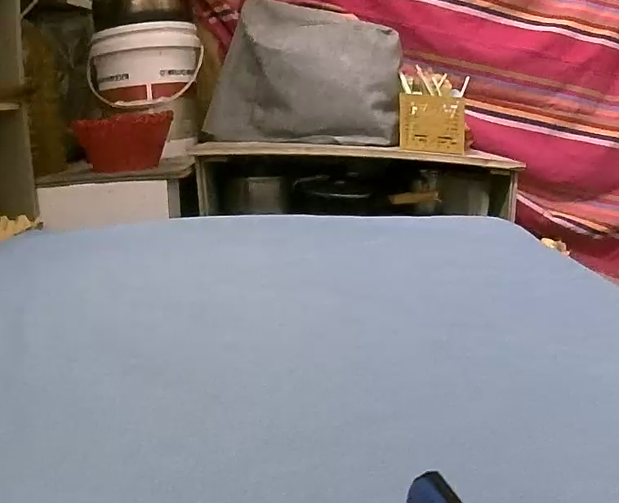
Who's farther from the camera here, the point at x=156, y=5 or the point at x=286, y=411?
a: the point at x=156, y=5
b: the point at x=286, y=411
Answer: a: the point at x=156, y=5
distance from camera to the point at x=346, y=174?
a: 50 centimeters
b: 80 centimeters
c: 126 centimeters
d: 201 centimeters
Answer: c: 126 centimeters
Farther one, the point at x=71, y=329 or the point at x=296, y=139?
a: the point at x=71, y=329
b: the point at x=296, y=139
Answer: b: the point at x=296, y=139
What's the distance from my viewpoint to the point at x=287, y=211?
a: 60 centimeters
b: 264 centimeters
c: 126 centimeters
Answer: c: 126 centimeters
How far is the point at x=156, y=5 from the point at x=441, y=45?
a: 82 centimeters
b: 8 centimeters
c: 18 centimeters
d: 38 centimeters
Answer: a: 82 centimeters
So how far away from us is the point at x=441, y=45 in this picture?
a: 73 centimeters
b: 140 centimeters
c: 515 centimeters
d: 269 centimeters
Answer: b: 140 centimeters
